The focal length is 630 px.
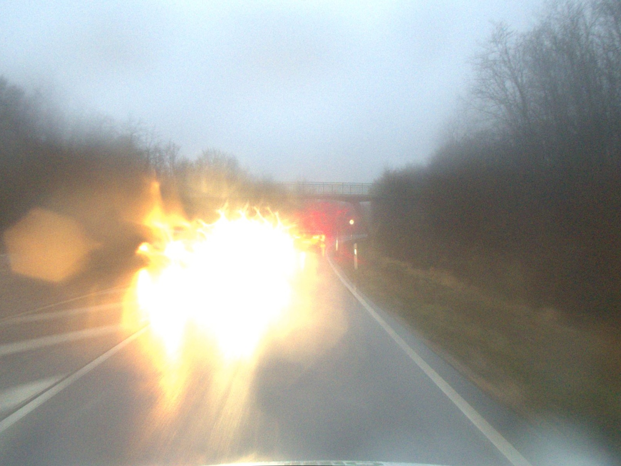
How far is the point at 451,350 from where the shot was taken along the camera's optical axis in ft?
28.3

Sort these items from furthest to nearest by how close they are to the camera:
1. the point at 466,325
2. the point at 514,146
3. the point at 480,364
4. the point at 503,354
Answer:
the point at 514,146, the point at 466,325, the point at 503,354, the point at 480,364

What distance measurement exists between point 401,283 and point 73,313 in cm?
919

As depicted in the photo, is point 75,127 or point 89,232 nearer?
point 89,232

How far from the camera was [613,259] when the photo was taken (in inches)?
512

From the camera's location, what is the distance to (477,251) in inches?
940

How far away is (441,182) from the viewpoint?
105 ft

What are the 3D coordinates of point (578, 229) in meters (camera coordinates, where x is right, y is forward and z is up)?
(7.13, 16.80, 0.09)

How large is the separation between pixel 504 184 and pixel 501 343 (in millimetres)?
18357

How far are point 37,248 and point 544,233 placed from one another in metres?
25.2

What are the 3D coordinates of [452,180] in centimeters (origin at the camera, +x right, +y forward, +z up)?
(705, 3119, 249)

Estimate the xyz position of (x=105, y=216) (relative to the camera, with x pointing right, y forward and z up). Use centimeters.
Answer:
(-1455, 4432, 112)

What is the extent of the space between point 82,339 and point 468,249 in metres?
19.7

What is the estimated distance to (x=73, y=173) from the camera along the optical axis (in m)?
38.1

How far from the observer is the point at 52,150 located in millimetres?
37037

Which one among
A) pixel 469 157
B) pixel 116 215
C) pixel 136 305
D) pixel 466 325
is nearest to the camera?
pixel 466 325

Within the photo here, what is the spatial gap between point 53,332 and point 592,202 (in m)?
14.0

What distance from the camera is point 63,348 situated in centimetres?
819

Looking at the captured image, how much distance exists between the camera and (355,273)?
25.9 metres

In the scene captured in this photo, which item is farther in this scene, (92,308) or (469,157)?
(469,157)

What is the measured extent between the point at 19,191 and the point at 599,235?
99.0 ft

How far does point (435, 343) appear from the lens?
9.28m

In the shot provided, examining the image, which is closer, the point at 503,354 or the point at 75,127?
the point at 503,354
